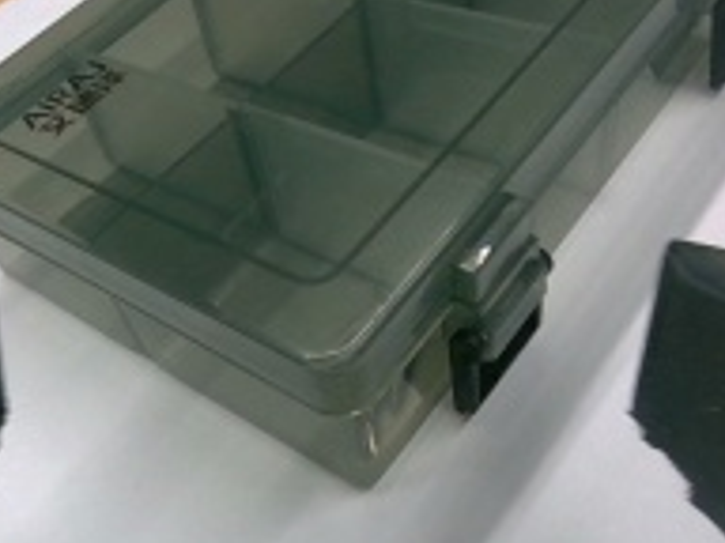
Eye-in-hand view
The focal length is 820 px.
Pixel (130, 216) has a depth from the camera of 6.3 inches.
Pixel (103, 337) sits 7.9 inches from the camera.
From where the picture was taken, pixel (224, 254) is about 5.9 inches away.
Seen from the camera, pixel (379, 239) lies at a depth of 5.8 inches.
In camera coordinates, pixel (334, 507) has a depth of 6.3 inches.
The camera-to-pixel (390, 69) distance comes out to 8.6 inches.
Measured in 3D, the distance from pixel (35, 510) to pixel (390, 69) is 5.5 inches.
